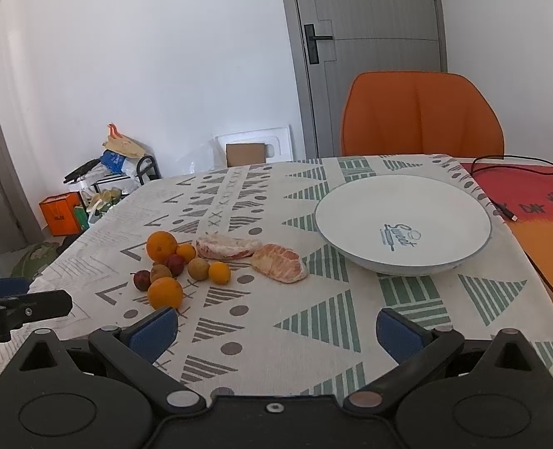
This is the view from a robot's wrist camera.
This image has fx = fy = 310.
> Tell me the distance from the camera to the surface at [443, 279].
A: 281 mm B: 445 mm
A
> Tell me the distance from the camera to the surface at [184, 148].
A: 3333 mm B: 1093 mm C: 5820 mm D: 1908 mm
D
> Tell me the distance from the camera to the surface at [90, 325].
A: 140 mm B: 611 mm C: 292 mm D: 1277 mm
C
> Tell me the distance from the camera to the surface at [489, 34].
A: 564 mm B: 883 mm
B
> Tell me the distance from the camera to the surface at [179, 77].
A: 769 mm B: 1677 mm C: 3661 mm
B
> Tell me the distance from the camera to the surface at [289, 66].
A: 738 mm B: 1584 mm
B
